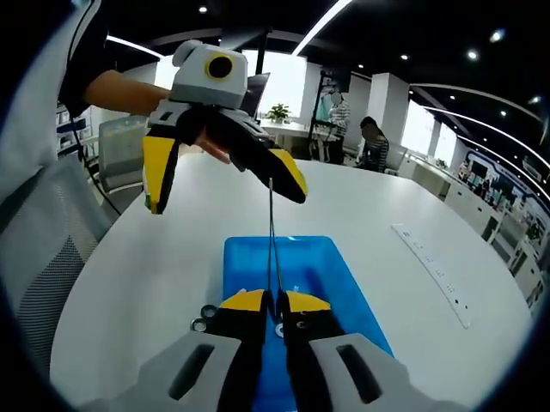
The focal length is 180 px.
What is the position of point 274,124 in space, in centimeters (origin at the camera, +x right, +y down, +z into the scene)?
(-2.5, -125.3, 244.7)

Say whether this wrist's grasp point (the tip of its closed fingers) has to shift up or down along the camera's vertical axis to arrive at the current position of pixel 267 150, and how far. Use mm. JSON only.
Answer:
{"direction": "up", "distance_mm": 108}

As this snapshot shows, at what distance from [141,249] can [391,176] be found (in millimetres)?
1013

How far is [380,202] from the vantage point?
1.527 ft

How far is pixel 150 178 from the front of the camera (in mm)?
73

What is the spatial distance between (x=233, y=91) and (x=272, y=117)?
10.063 feet

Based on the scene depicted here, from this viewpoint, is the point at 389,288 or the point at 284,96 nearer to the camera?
the point at 389,288

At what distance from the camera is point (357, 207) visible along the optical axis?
1.361ft

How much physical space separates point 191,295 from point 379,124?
167.50 inches

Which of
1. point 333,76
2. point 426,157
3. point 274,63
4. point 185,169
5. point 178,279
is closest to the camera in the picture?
point 178,279

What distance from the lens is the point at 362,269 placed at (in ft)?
0.778

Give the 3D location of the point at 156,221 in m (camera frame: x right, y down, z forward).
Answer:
(-0.208, 0.020, 0.267)

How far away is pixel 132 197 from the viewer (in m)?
0.904

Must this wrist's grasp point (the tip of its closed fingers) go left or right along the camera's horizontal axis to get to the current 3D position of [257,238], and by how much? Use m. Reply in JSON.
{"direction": "left", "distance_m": 0.025}

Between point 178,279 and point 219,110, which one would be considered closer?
point 219,110

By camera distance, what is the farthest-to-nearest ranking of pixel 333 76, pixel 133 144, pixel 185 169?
pixel 333 76 > pixel 133 144 > pixel 185 169

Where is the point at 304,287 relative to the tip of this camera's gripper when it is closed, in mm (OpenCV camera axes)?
(30, 32, 75)

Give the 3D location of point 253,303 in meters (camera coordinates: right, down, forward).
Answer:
(-0.012, 0.050, 0.088)

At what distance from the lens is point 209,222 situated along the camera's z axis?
0.289 metres

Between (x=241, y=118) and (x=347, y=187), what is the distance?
1.440ft

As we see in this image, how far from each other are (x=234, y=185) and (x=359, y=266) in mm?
323

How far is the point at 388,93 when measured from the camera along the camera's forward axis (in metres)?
2.739

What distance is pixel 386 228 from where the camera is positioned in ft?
1.133

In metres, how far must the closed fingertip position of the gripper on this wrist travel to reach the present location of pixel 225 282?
0.049

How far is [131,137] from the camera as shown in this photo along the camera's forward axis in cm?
85.7

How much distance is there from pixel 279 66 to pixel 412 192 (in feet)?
13.696

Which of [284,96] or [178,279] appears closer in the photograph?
[178,279]
